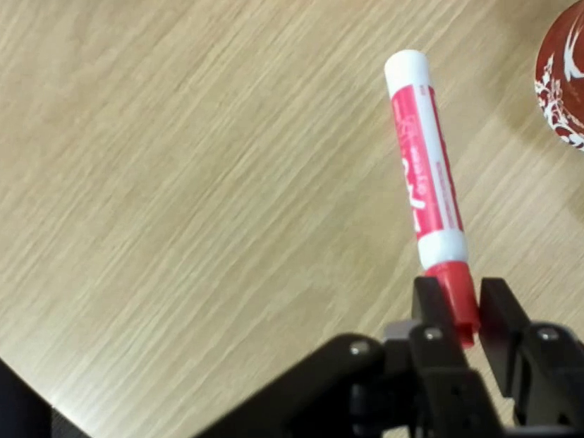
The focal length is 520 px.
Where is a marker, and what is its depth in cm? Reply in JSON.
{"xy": [426, 162], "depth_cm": 18.5}
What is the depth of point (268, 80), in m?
0.299
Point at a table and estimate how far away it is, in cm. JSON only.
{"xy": [156, 212], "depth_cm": 31.1}
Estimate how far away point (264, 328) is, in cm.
31.8
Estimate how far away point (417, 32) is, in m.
0.293
